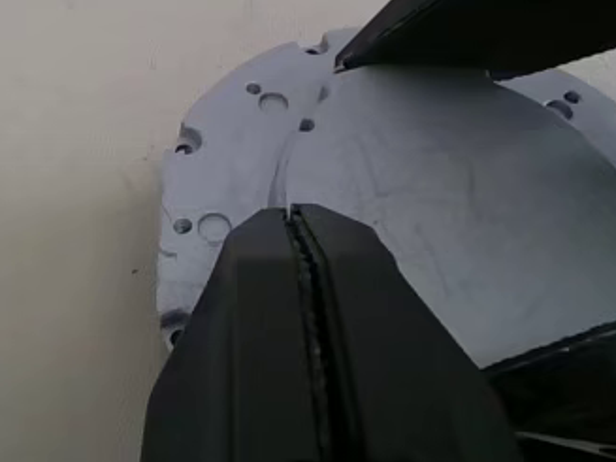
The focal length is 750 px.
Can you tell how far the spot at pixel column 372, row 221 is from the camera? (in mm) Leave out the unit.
116
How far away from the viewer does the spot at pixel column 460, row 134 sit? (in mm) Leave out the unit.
124
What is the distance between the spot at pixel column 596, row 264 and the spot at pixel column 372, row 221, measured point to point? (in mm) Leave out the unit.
33
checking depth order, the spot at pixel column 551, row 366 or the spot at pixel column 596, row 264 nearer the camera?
spot at pixel column 551, row 366
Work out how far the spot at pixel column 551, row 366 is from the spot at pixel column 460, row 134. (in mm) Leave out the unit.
49
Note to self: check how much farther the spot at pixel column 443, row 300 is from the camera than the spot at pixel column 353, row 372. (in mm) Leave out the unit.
47
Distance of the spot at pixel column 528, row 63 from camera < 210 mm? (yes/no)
Yes.
